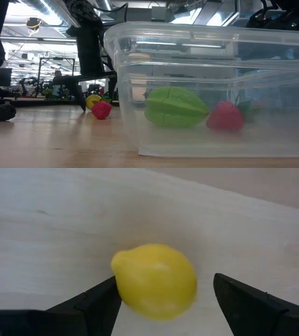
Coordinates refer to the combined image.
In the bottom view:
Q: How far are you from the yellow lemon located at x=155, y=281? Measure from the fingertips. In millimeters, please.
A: 24
